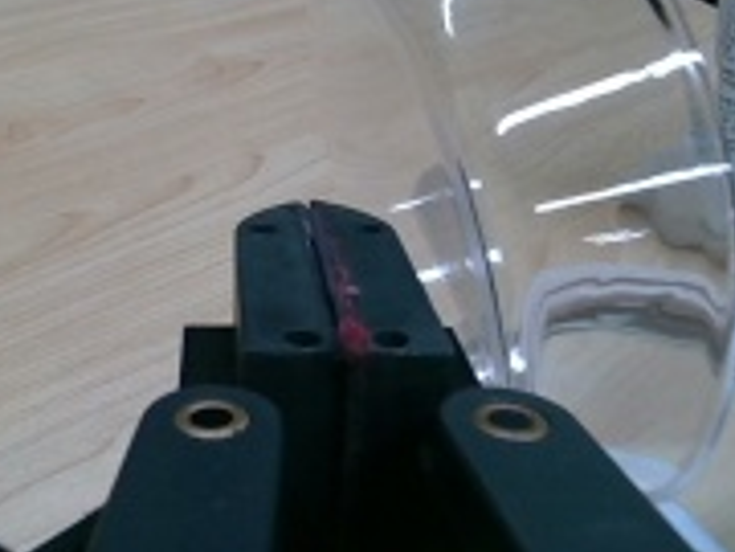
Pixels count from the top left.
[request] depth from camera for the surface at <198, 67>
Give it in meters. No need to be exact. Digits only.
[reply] 0.40
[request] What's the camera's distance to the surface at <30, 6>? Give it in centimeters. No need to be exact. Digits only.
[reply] 41
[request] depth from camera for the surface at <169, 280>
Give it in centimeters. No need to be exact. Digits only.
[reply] 30
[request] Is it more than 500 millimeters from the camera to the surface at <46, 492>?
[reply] no
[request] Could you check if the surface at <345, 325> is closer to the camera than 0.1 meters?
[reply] yes
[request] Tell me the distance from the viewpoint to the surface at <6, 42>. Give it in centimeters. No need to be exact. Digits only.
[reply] 38
